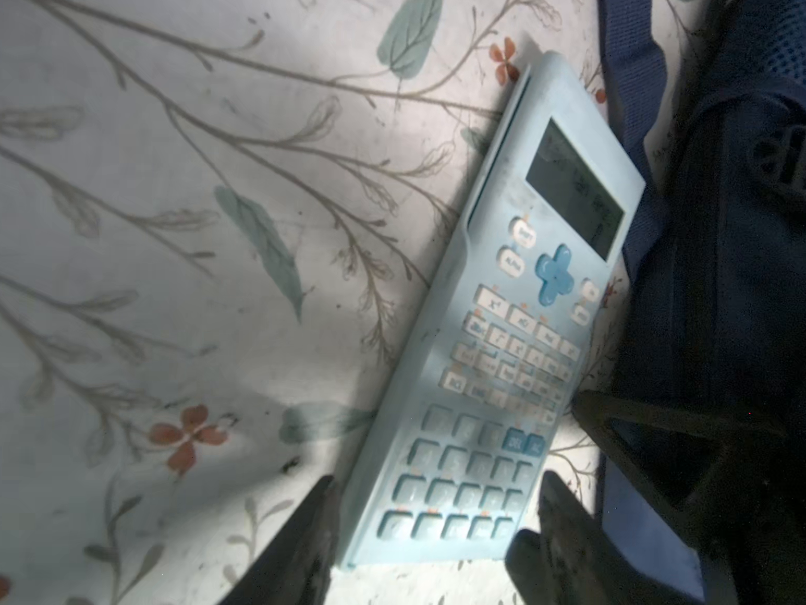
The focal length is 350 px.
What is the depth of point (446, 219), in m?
0.117
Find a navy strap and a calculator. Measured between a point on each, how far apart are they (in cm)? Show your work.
Navy strap: at (632, 53), depth ≈ 15.2 cm
Calculator: at (483, 386), depth ≈ 11.7 cm
Difference in the image plane ≈ 14.4 cm
Depth difference = 15.2 − 11.7 = 3.5 cm
Straight-line distance = √(difference in the image plane² + depth difference²) = √(14.4² + 3.5²) = 14.8 cm
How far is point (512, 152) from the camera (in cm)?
11.1
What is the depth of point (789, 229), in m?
0.147
